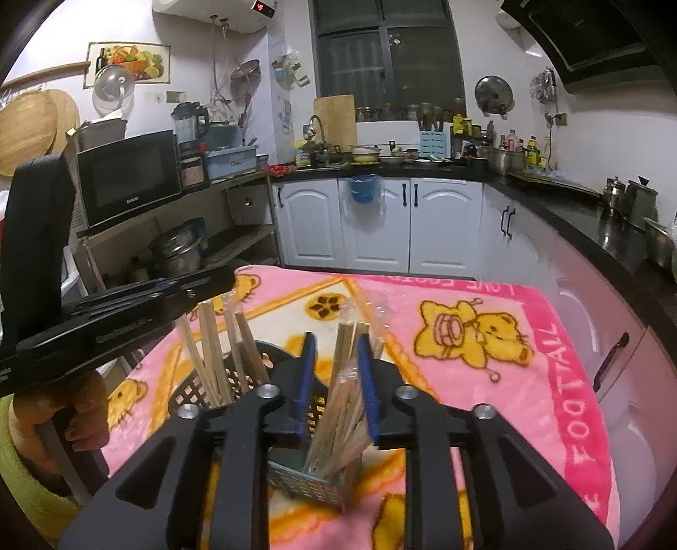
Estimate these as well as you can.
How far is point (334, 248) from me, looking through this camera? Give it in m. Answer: I'd estimate 1.645 meters.
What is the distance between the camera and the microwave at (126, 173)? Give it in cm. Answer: I'd say 61.1 centimeters.
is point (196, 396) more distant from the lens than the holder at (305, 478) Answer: Yes
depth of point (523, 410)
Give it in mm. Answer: It's roughly 248 millimeters from the lens.
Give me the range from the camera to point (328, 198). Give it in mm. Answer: It's roughly 1486 millimeters from the lens.
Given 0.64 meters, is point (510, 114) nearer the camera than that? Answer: No
